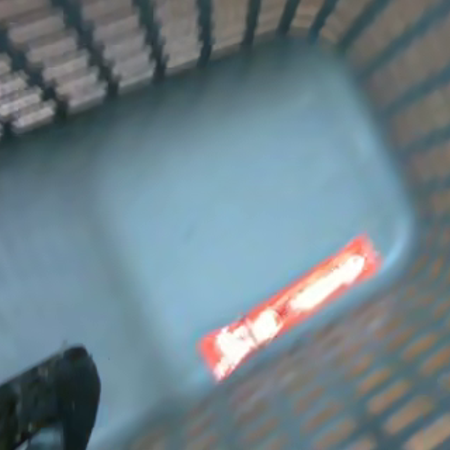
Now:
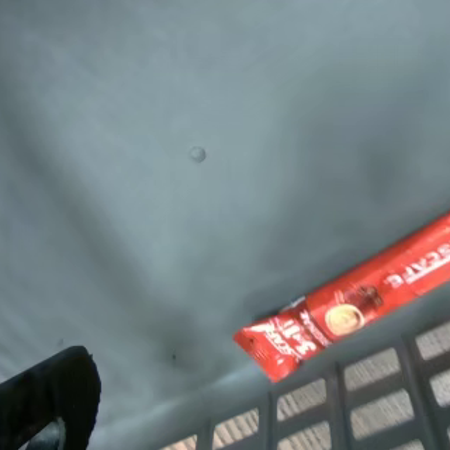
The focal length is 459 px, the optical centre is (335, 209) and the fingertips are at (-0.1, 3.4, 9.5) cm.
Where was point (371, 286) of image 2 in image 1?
[281, 306]
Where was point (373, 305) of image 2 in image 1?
[282, 318]
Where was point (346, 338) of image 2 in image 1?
[267, 341]
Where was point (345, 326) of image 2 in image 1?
[266, 332]
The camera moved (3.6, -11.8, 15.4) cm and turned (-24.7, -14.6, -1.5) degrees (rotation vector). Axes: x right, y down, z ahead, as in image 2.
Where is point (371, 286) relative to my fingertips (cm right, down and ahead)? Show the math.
In image 1: (281, 306)
Lens distortion: small
Without the rotation = (281, 306) rotated by (24.7, 14.6, 1.5) degrees = (401, 104)
Disparity in y = 104 - 286 = -182 px
Pixels from centre = 104 - 209 = -105 px
Depth = (focal length · move down - pixels from centre · move ahead) / disparity = (459 · (-11.8) - (-105) · 15.4) / (-182) = (-5416.2 - (-1617)) / (-182) = -3799.2 / (-182) = 20.9 cm
Right of the camera = (x - centre x) · depth / focal length = (371 - 335) · 20.9 / 459 = 1.6 cm
Down from the camera = (y - centre y) · depth / focal length = (286 - 209) · 20.9 / 459 = 3.5 cm
Offset = (right, down, depth) - fingertips = (1.6, 3.5, 20.9) - (-0.1, 3.4, 9.5) = (1.7, 0.1, 11.4) cm
If I closed now, would that point be between the fingertips? no
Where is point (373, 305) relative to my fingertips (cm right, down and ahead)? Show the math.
In image 1: (282, 318)
Lens distortion: small
Without the rotation = (282, 318) rotated by (24.7, 14.6, 1.5) degrees = (401, 116)
Disparity in y = 116 - 305 = -189 px
Pixels from centre = 116 - 209 = -93 px
Depth = (focal length · move down - pixels from centre · move ahead) / disparity = (459 · (-11.8) - (-93) · 15.4) / (-189) = (-5416.2 - (-1432.2)) / (-189) = -3984 / (-189) = 21.1 cm
Right of the camera = (x - centre x) · depth / focal length = (373 - 335) · 21.1 / 459 = 1.7 cm
Down from the camera = (y - centre y) · depth / focal length = (305 - 209) · 21.1 / 459 = 4.4 cm
Offset = (right, down, depth) - fingertips = (1.7, 4.4, 21.1) - (-0.1, 3.4, 9.5) = (1.8, 1.0, 11.6) cm
If I closed now, would that point be between the fingertips? no
